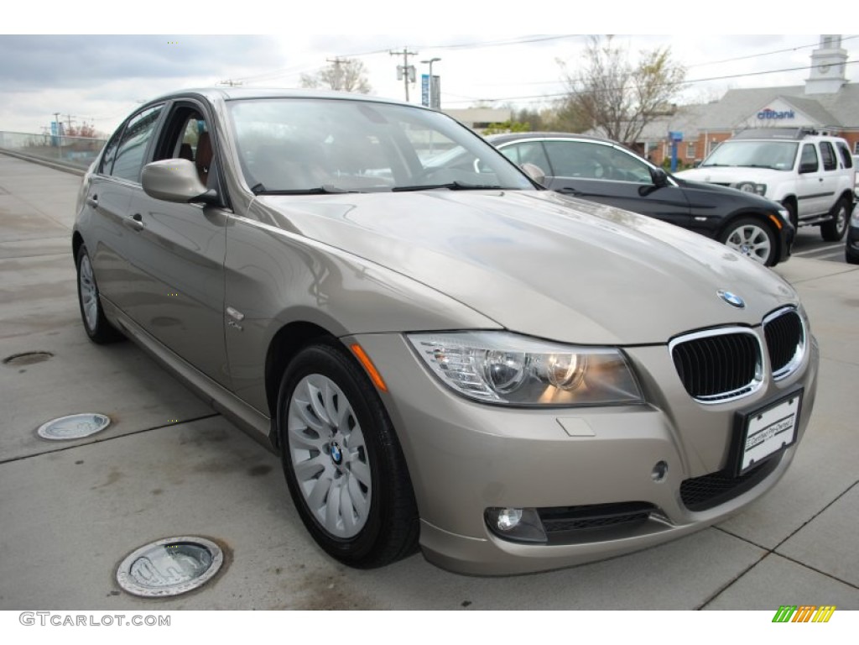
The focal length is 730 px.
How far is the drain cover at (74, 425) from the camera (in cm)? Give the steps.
Edges: (36, 432), (111, 420)
Actual size ≈ 38.1 cm
Apparent size = sqrt((111 - 36)^2 + (432 - 420)^2) = 76 px
Distance = focal length * actual size / apparent size = 730 * 38.1 / 76 = 366.0 cm
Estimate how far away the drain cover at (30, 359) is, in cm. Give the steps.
Edges: (2, 363), (53, 353)
Actual size ≈ 33.8 cm
Apparent size = sqrt((53 - 2)^2 + (363 - 353)^2) = 52 px
Distance = focal length * actual size / apparent size = 730 * 33.8 / 52 = 474.5 cm
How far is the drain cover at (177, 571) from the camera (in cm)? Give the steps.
Edges: (114, 575), (225, 559)
Actual size ≈ 38.0 cm
Apparent size = sqrt((225 - 114)^2 + (575 - 559)^2) = 112 px
Distance = focal length * actual size / apparent size = 730 * 38.0 / 112 = 247.7 cm
